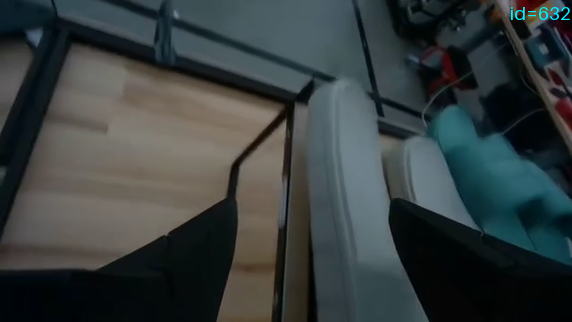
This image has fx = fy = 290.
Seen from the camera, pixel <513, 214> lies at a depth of 1.0 feet.
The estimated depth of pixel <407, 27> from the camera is 9.4 feet.
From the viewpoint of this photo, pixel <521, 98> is 7.0 feet away.
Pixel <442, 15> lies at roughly 9.1 feet from the camera.
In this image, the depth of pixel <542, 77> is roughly 5.8 feet.
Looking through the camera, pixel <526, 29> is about 6.2 feet away.
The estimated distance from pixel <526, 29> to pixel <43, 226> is 8.5 feet.
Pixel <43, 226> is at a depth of 0.8 feet.
